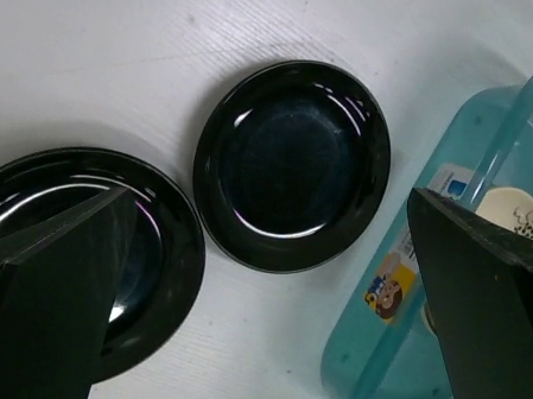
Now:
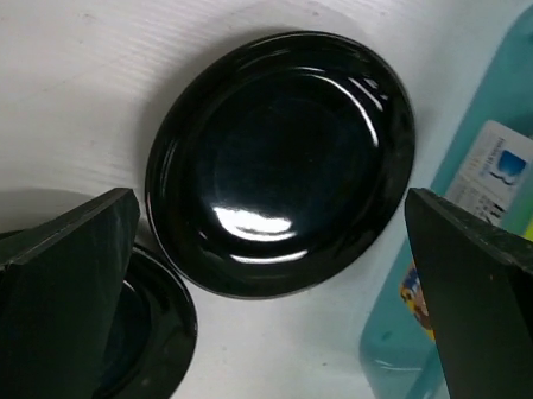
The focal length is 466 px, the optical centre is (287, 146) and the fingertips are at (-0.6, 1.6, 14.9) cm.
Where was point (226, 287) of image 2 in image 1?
[234, 249]
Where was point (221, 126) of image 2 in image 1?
[257, 119]
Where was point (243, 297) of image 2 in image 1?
[245, 263]
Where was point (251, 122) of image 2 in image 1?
[276, 122]
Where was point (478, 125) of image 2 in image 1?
[437, 166]
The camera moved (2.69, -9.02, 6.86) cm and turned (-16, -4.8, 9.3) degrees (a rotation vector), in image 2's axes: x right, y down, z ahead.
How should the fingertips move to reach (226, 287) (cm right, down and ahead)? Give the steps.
Match in image 1: (234, 249)
Lens distortion: small
Without the rotation = (234, 249) rotated by (16, 4.8, -9.3) degrees = (281, 121)
Shift in y = 121 - 287 = -166 px
Pixels from centre = 121 - 146 = -25 px
Depth = (focal length * move down - pixels from centre * move ahead) / shift = (466 * (-9.02) - (-25) * 6.86) / (-166) = (-4203.32 - (-171.5)) / (-166) = -4031.82 / (-166) = 24.3 cm
Right of the camera = (x - centre x) * depth / focal length = (226 - 287) * 24.3 / 466 = -3.2 cm
Down from the camera = (y - centre y) * depth / focal length = (287 - 146) * 24.3 / 466 = 7.4 cm
From the fingertips = (right, down, depth) - fingertips = (-3.2, 7.4, 24.3) - (-0.6, 1.6, 14.9) = (-2.6, 5.8, 9.4) cm
Would closing now pinch that exact spot? no
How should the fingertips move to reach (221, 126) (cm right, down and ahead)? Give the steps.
Match in image 1: (257, 119)
Lens distortion: small
Without the rotation = (257, 119) rotated by (16, 4.8, -9.3) degrees = (280, -14)
Shift in y = -14 - 126 = -140 px
Pixels from centre = -14 - 146 = -160 px
Depth = (focal length * move down - pixels from centre * move ahead) / shift = (466 * (-9.02) - (-160) * 6.86) / (-140) = (-4203.32 - (-1097.6)) / (-140) = -3105.72 / (-140) = 22.2 cm
Right of the camera = (x - centre x) * depth / focal length = (221 - 287) * 22.2 / 466 = -3.1 cm
Down from the camera = (y - centre y) * depth / focal length = (126 - 146) * 22.2 / 466 = -1.0 cm
From the fingertips = (right, down, depth) - fingertips = (-3.1, -1.0, 22.2) - (-0.6, 1.6, 14.9) = (-2.5, -2.6, 7.3) cm
Would closing now pinch that exact spot? no
